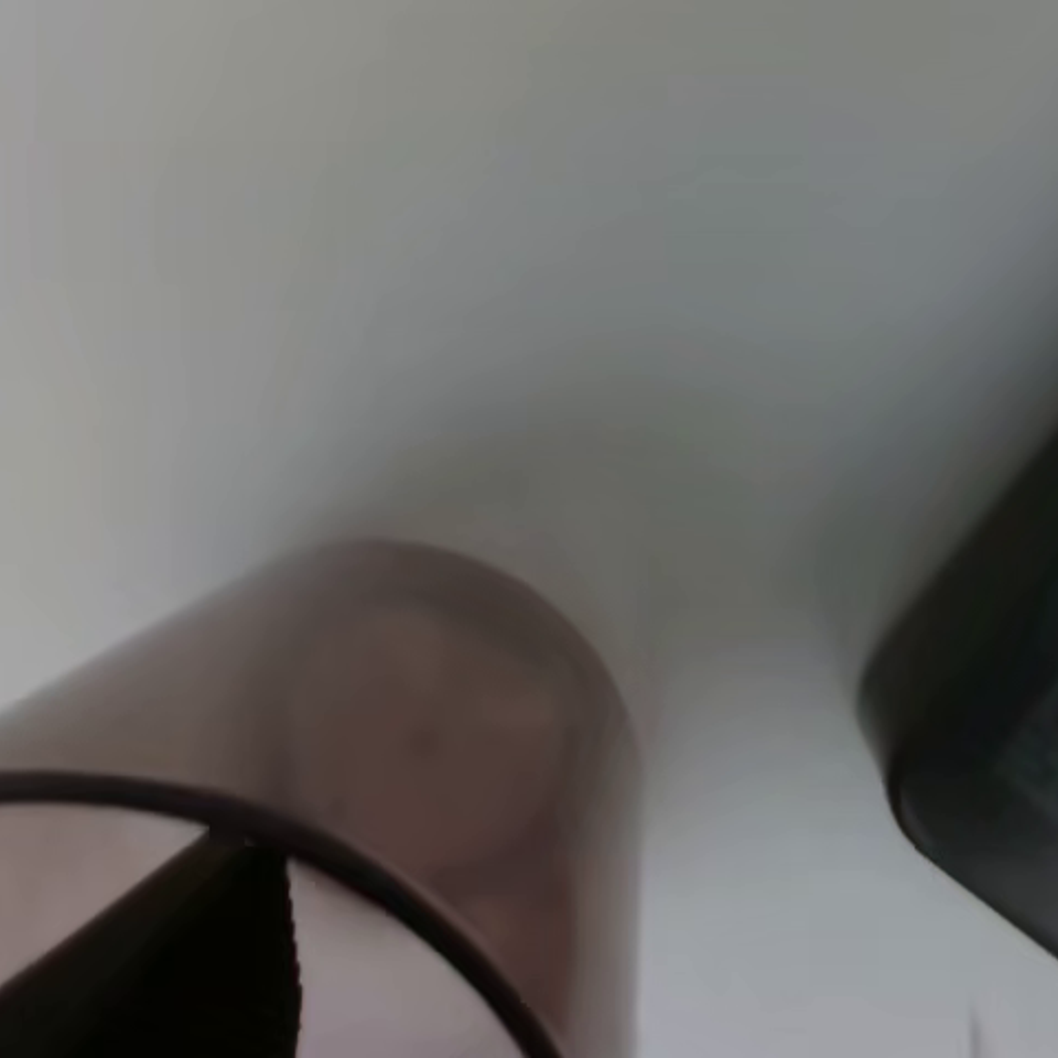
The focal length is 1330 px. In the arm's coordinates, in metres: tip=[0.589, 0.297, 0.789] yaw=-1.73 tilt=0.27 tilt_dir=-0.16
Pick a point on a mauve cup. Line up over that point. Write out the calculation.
Mauve cup: at (382, 715)
Where the gripper would land: (702, 704)
Offset right in the image ≈ -0.043 m
Offset up in the image ≈ -0.002 m
Image right, in the arm's axes = (cos(yaw), sin(yaw)) = (cos(-1.73), sin(-1.73)) = (-0.159, -0.987)
Image up, in the arm's axes = (-sin(yaw), cos(yaw)) = (0.987, -0.159)
Move = offset right × image right + offset up × image up = -0.043 × (-0.159, -0.987) + (-0.002) × (0.987, -0.159) = (0.005, 0.043) m
New position = tip + move = (0.589, 0.297) + (0.005, 0.043) = (0.594, 0.340) m
Distance to move = √(0.005² + 0.043²) = 0.043 m
Already lined up (within 0.02 m)? 0.043 ≥ 0.02, so no
